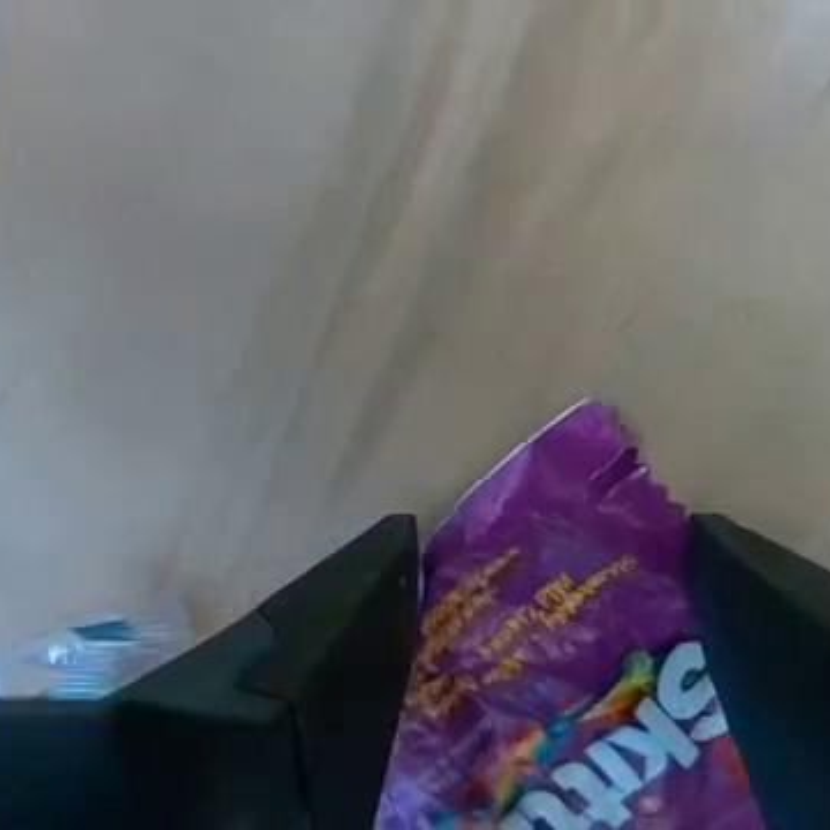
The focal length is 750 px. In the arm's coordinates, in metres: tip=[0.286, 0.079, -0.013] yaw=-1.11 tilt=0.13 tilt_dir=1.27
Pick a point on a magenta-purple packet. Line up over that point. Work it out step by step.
Magenta-purple packet: at (547, 646)
Where the gripper would land: (564, 551)
Gap right in the picture ~ -0.003 m
Gap up in the picture ~ -0.012 m
Picture right, in the arm's axes = (cos(yaw), sin(yaw)) = (cos(-1.11), sin(-1.11)) = (0.445, -0.896)
Picture up, in the arm's axes = (-sin(yaw), cos(yaw)) = (0.896, 0.445)
Move = gap right * picture right + gap up * picture up = -0.003 * (0.445, -0.896) + (-0.012) * (0.896, 0.445) = (-0.012, -0.003) m
Target = tip + move = (0.286, 0.079) + (-0.012, -0.003) = (0.274, 0.076) m
Length of the move = sqrt((-0.012)**2 + (-0.003)**2) = 0.012 m
Already lined up (within 0.02 m)? 0.012 < 0.02, so yes
